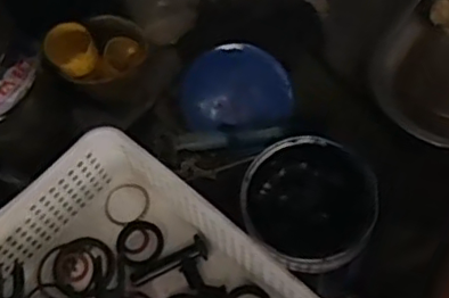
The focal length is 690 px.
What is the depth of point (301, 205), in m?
0.50
